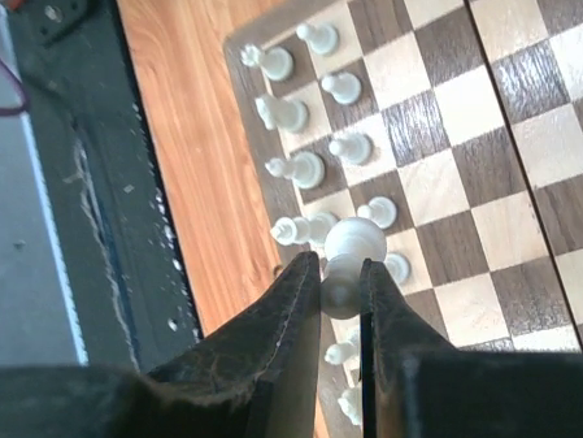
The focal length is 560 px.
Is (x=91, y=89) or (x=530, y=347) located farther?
(x=91, y=89)

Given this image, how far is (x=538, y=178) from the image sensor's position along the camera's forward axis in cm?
23.5

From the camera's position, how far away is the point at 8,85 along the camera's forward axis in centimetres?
50.8

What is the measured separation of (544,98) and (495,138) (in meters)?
0.028

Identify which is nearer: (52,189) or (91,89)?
(91,89)

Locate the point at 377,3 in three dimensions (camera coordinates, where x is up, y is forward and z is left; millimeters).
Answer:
(110, 277, -44)

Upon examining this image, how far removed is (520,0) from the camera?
9.28 inches

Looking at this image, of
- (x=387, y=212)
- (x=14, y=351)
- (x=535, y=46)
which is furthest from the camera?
(x=14, y=351)

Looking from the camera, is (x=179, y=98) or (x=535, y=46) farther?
(x=179, y=98)

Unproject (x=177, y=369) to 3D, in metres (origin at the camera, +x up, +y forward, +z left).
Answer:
(-0.020, 0.078, 0.015)

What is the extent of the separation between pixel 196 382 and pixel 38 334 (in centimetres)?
47.3

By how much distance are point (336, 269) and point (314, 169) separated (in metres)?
0.147

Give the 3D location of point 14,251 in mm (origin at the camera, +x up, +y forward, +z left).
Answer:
(-27, 510, 234)

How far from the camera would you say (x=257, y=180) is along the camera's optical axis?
32.8 centimetres

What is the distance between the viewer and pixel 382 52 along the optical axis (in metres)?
0.277

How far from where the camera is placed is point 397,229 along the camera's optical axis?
10.89 inches

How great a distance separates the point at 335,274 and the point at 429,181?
0.131 meters

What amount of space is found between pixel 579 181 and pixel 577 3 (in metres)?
0.077

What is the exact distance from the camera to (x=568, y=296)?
230mm

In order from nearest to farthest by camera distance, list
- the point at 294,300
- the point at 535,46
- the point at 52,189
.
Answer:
the point at 294,300, the point at 535,46, the point at 52,189

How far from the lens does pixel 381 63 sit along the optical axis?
278mm

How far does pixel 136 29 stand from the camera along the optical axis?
0.418 metres
